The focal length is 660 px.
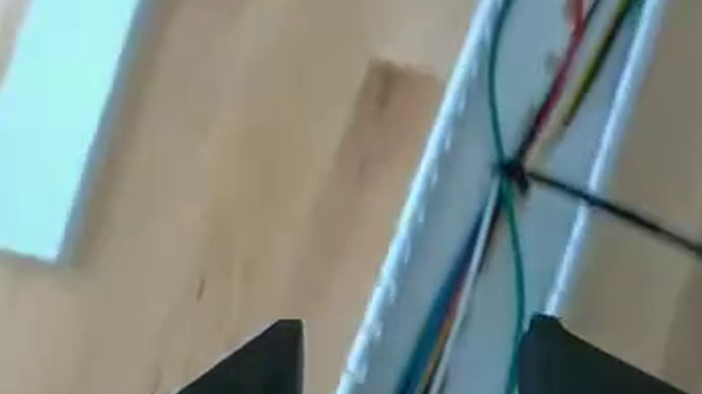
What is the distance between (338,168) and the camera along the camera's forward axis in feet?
0.816

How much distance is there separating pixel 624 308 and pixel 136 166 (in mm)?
190

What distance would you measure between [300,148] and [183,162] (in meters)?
0.048

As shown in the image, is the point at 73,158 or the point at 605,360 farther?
the point at 73,158

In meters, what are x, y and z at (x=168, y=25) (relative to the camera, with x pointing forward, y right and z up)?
(0.278, -0.076, 0.072)

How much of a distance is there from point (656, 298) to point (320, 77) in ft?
0.479

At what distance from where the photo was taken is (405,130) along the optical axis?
0.248 metres

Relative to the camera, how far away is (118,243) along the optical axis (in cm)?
25.7

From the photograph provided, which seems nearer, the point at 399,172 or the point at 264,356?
the point at 264,356

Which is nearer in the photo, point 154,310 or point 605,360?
point 605,360

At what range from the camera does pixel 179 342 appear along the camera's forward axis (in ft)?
0.792

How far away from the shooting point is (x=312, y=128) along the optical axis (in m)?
0.255

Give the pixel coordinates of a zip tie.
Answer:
(510, 172)

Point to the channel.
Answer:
(504,271)

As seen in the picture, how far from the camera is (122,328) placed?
0.810ft

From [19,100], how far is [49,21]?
0.123ft

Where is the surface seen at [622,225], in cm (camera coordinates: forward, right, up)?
(22.7, 9.4, -1.0)

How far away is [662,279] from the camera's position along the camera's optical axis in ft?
0.721

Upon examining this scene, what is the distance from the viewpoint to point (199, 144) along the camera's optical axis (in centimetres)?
26.1
